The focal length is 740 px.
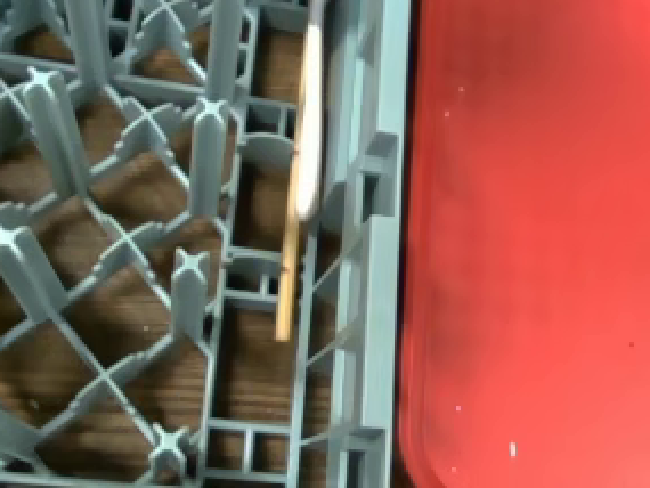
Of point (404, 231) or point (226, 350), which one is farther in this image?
point (404, 231)

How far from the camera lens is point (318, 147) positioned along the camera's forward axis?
0.300 m

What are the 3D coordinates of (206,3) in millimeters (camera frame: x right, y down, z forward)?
(-54, -110, 351)

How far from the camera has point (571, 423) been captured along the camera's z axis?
322 mm

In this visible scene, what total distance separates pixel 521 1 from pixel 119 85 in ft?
0.699

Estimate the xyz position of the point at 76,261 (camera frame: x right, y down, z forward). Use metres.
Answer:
(-0.101, 0.007, 0.309)

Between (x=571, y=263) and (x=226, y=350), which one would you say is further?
(x=571, y=263)

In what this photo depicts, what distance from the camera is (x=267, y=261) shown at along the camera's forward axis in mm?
308

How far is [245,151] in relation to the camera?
1.047 feet

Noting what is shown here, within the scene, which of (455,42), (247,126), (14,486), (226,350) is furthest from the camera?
(455,42)

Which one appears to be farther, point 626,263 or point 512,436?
point 626,263

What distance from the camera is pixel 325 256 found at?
12.64 inches

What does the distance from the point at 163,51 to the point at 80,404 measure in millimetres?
164

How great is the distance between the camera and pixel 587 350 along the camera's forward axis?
1.103ft

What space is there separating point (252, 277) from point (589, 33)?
231 mm

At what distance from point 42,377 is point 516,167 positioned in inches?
9.20

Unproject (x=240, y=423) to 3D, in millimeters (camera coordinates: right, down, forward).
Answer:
(-32, 69, 283)

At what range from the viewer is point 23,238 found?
0.219 metres

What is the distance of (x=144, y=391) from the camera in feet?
0.964

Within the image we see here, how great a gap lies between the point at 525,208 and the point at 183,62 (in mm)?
172

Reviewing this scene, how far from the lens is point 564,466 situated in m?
0.315

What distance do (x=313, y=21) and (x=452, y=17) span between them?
9.5 cm

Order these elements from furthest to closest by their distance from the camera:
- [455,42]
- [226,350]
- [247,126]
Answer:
1. [455,42]
2. [247,126]
3. [226,350]
